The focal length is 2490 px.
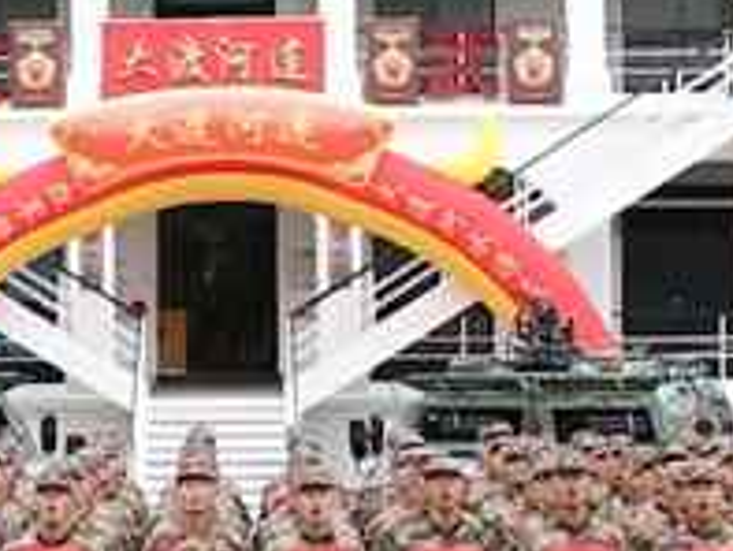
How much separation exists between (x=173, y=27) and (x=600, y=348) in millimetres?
5590

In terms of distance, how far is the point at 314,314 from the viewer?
81.5 feet

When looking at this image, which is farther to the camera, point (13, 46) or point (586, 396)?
point (13, 46)

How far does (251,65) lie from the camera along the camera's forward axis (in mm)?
24565

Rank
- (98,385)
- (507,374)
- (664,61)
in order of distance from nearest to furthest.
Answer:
1. (507,374)
2. (98,385)
3. (664,61)

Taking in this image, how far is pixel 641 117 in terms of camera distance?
25755mm

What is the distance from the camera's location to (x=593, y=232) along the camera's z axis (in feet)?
88.5

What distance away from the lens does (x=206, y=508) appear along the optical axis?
953cm

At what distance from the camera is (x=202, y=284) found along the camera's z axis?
1130 inches

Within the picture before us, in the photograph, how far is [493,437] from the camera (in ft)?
52.3

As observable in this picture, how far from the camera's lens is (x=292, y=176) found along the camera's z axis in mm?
22761

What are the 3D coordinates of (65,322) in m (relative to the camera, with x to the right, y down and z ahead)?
(-3.05, 0.47, 25.14)

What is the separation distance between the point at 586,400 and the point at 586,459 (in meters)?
4.47

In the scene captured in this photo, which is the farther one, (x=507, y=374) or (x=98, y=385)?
(x=98, y=385)

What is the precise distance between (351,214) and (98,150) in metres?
2.39

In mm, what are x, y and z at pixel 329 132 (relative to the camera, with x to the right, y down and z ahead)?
(-340, -1299, 22633)

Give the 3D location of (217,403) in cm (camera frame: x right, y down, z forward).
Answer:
(-147, 126, 2452)

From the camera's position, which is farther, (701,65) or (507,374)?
(701,65)

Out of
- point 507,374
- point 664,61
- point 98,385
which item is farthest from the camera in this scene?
point 664,61

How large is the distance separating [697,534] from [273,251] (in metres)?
18.0

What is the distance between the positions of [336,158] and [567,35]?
446 cm

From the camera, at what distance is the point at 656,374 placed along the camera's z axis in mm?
18235

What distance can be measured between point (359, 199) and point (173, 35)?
2970 millimetres
